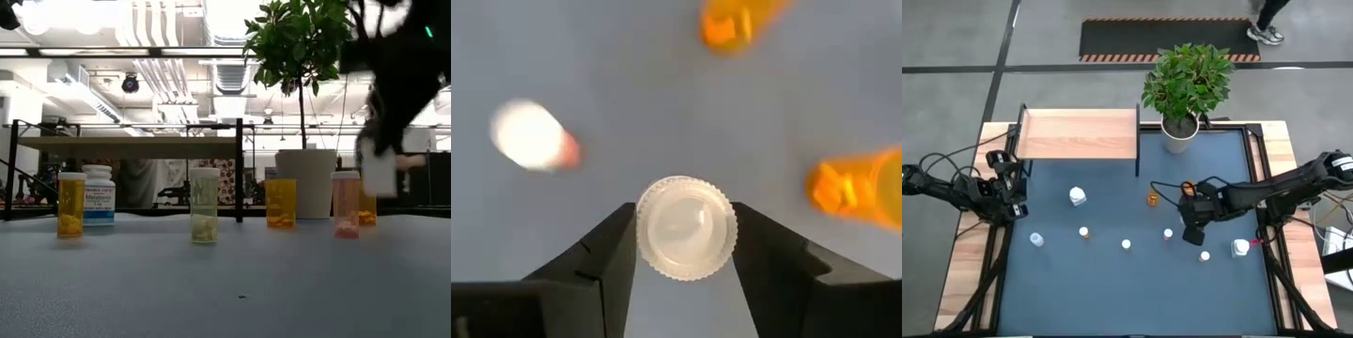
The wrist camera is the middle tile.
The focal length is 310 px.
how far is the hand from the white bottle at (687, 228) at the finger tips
Approximately 0.013 m.
